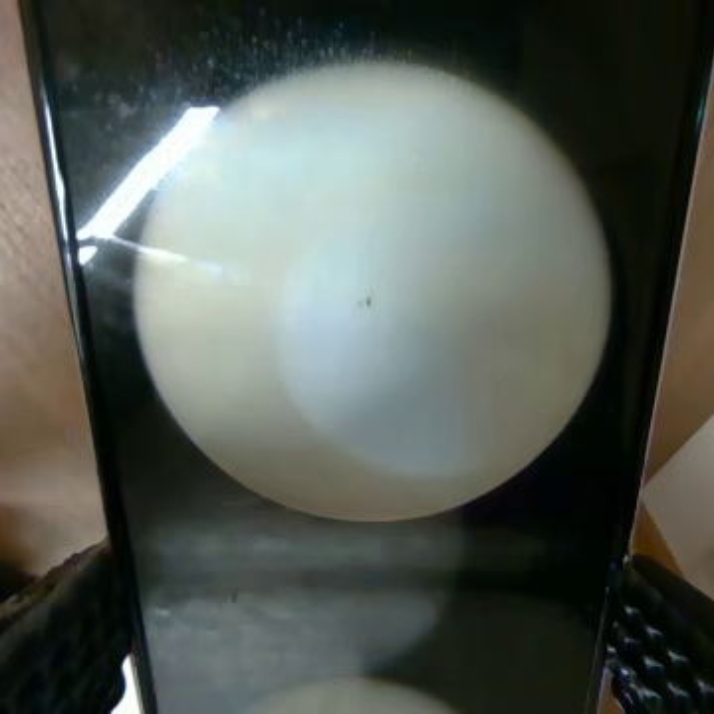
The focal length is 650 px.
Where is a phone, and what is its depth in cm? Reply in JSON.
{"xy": [369, 179], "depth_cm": 7.1}
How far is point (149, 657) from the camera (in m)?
0.097
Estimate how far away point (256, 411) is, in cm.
8.1
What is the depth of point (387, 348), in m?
0.078
